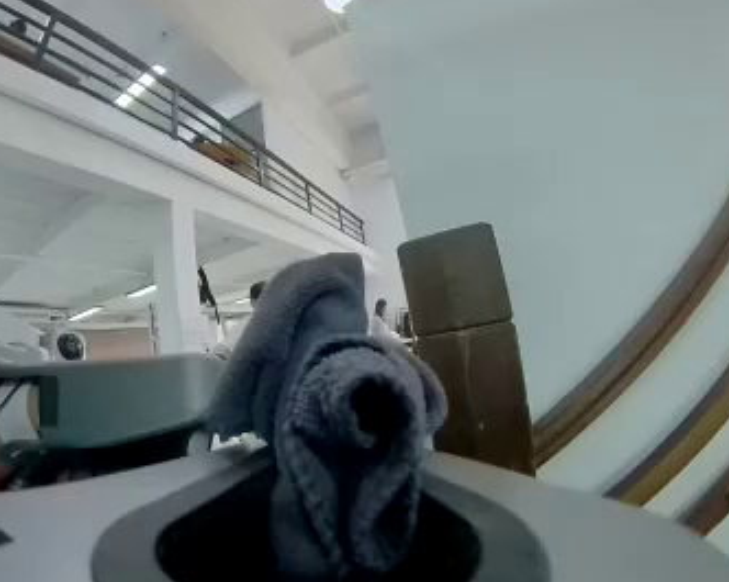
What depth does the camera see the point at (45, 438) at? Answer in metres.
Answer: It's roughly 0.081 metres from the lens.
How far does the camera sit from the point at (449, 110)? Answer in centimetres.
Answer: It's roughly 66.2 centimetres from the lens.
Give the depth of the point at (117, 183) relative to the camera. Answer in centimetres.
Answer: About 177.4 centimetres.
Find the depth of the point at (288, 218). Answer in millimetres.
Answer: It's roughly 3742 millimetres from the lens.
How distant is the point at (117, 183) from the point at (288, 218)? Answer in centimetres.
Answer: Roughly 210.1 centimetres in a straight line.
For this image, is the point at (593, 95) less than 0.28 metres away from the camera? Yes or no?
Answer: no
